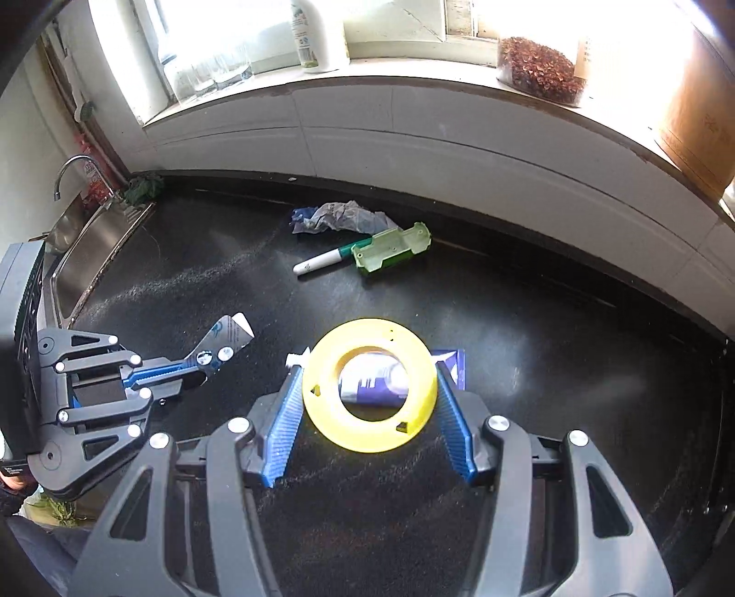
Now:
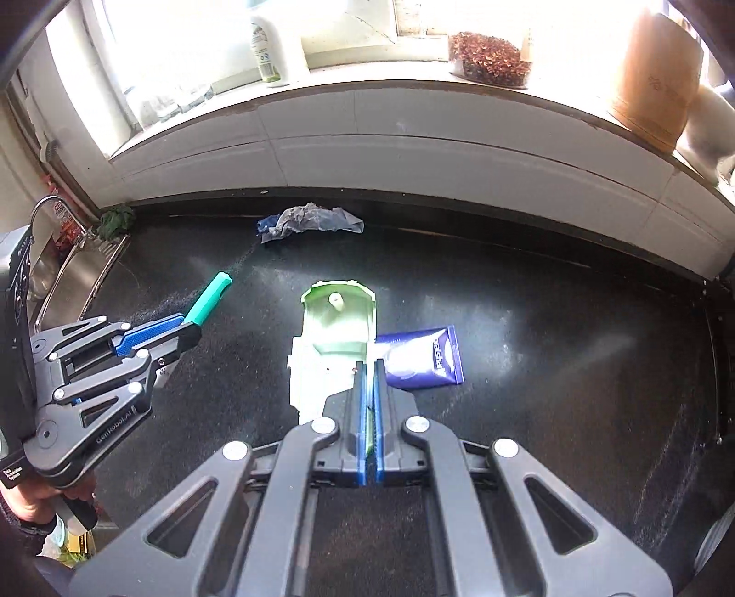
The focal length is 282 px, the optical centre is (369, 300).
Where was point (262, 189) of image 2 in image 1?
[290, 176]
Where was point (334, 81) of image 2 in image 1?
[375, 74]
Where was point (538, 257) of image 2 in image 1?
[565, 288]
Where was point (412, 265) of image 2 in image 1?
[434, 277]
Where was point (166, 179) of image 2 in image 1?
[197, 152]
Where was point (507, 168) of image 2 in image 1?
[547, 191]
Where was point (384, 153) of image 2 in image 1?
[419, 156]
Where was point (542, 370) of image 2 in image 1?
[547, 409]
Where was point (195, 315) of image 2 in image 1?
moved
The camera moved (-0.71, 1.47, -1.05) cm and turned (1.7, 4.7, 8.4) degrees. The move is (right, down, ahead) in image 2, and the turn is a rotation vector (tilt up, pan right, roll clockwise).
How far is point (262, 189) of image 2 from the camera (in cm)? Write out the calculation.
Match in image 1: (290, 176)
Lens distortion: too large to triangulate
Estimated depth: about 34.8 cm
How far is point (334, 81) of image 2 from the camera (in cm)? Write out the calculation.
Match in image 1: (375, 74)
Lens distortion: too large to triangulate
Estimated depth: about 20.1 cm
